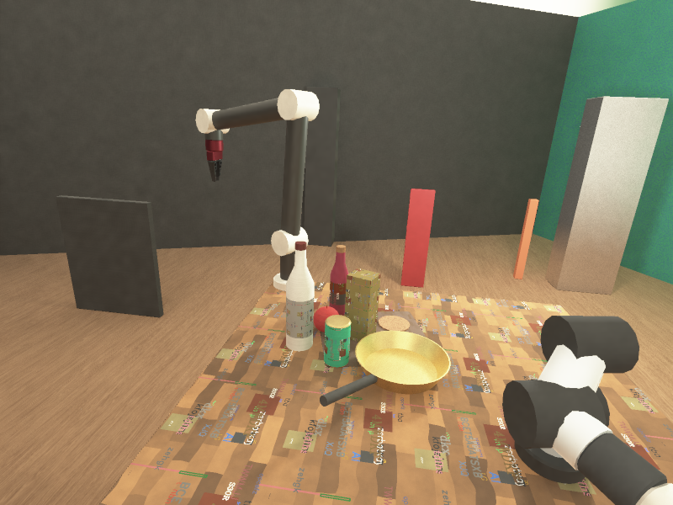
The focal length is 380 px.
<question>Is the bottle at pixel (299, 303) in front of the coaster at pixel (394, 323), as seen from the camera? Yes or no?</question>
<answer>Yes</answer>
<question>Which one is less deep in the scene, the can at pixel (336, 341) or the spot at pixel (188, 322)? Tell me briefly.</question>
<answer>the can at pixel (336, 341)</answer>
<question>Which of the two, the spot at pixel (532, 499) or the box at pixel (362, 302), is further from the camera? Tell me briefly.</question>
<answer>The box at pixel (362, 302).</answer>
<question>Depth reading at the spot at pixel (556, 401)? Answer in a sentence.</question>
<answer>The spot at pixel (556, 401) sits about 55.0 cm away.</answer>
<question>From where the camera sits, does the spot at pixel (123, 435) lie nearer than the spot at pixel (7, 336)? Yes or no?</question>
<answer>Yes</answer>
